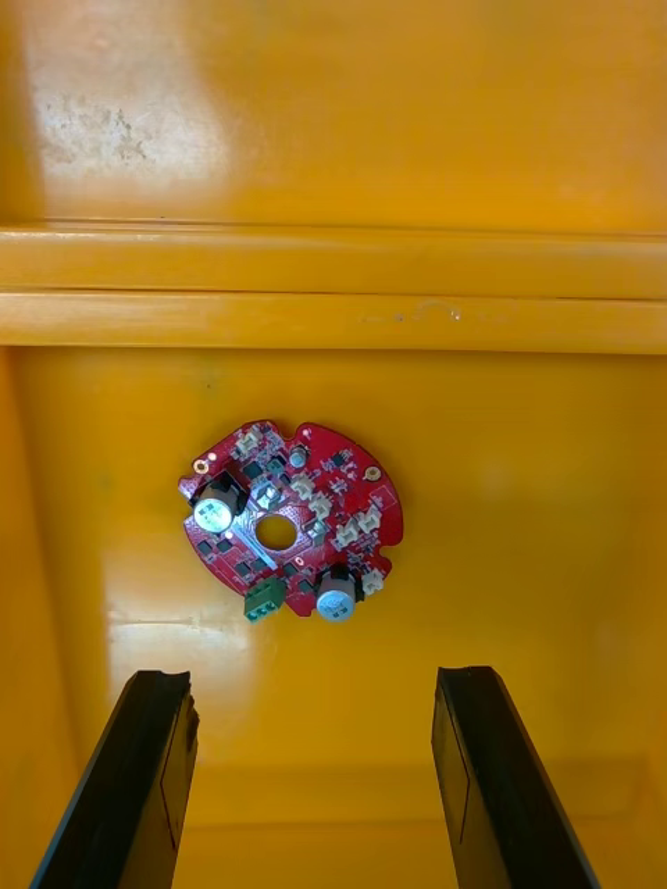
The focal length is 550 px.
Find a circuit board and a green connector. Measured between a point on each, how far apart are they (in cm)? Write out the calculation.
Circuit board: at (334, 497), depth ≈ 22.1 cm
Green connector: at (264, 597), depth ≈ 23.1 cm
Difference in the image plane ≈ 5.2 cm
Depth difference = 23.1 − 22.1 = 1.0 cm
Distance = √(difference in the image plane² + depth difference²) = √(5.2² + 1.0²) = 5.3 cm
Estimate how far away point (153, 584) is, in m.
0.246
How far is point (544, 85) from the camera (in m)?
0.189
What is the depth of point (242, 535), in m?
0.232
